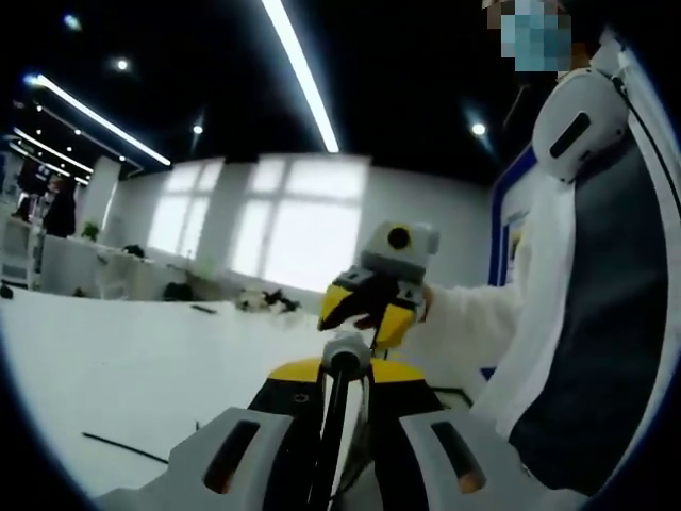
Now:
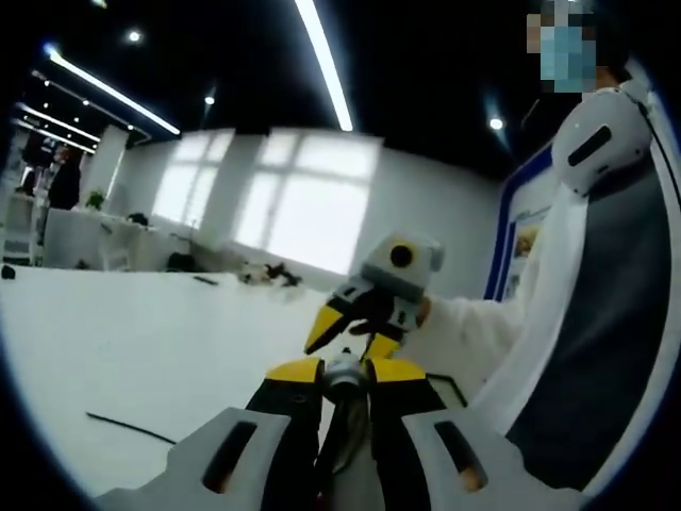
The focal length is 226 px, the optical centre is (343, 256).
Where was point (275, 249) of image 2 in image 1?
[271, 276]
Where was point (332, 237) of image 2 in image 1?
[327, 260]
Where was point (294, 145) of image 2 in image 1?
[283, 170]
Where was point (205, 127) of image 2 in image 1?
[196, 157]
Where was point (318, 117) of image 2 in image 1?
[305, 143]
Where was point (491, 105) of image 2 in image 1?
[472, 111]
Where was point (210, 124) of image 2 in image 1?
[199, 153]
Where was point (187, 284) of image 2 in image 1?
[185, 312]
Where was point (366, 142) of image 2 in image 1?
[354, 162]
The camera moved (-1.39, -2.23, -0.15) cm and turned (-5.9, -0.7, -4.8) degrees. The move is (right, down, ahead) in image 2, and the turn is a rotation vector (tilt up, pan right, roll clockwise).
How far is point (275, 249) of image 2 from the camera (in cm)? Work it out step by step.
Match in image 1: (271, 276)
Lens distortion: small
Corrected for the turn = (271, 276) rotated by (5.9, 0.7, 4.8) degrees = (274, 247)
Shift in y = 247 - 249 = -2 px, too small to triangulate
Depth by eye ≈ 265.7 cm
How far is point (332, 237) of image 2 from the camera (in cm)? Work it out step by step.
Match in image 1: (327, 260)
Lens distortion: small
Corrected for the turn = (327, 260) rotated by (5.9, 0.7, 4.8) degrees = (330, 235)
Shift in x = 330 - 332 = -2 px, too small to triangulate
Depth by eye ≈ 256.7 cm
